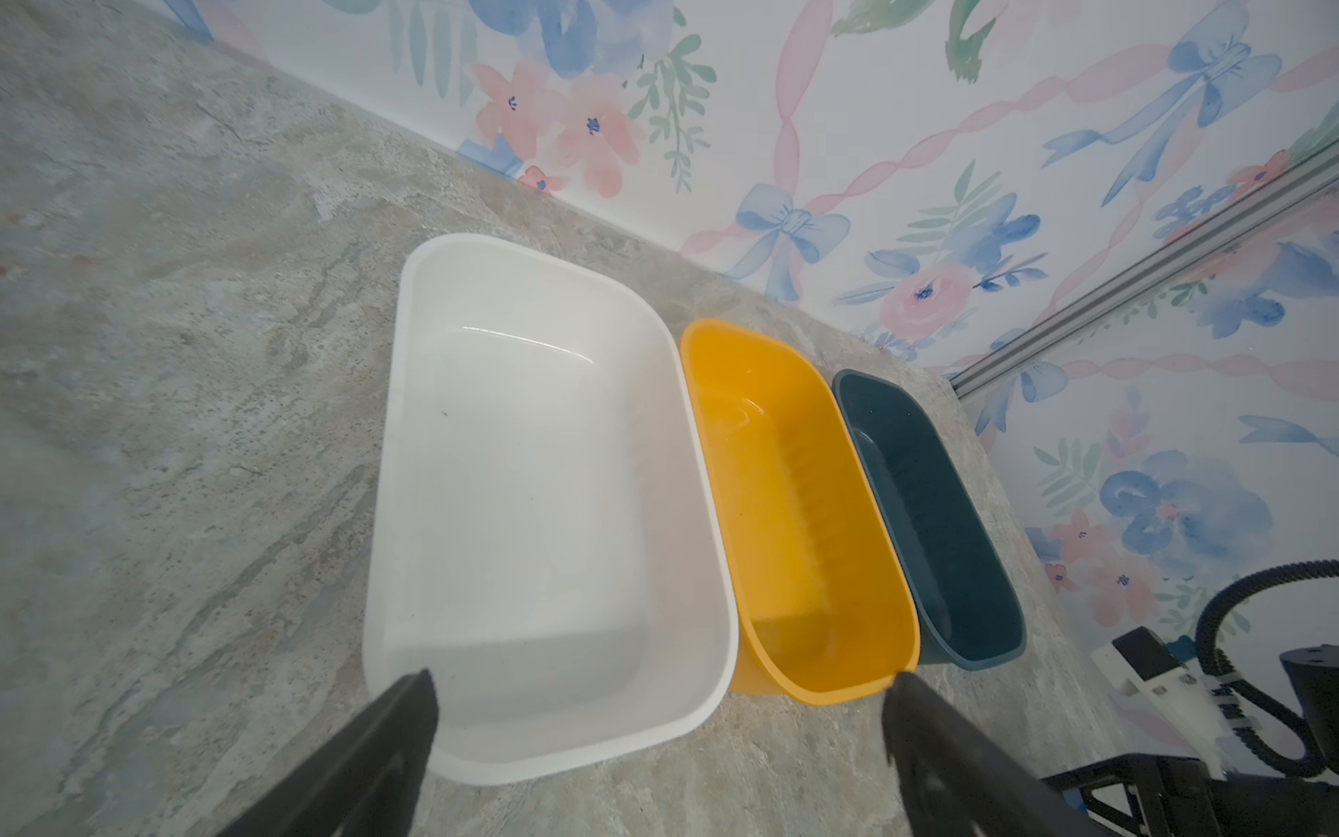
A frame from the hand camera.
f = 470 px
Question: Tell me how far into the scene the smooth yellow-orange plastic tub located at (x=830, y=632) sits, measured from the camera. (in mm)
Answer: 355 millimetres.

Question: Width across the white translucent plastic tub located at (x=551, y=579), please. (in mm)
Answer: 161 millimetres.

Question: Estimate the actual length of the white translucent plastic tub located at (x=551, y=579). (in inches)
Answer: 9.7 inches.

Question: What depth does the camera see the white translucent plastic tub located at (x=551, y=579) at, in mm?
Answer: 259 millimetres.

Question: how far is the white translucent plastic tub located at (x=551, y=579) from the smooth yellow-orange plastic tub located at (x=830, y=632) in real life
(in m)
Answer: 0.222 metres.

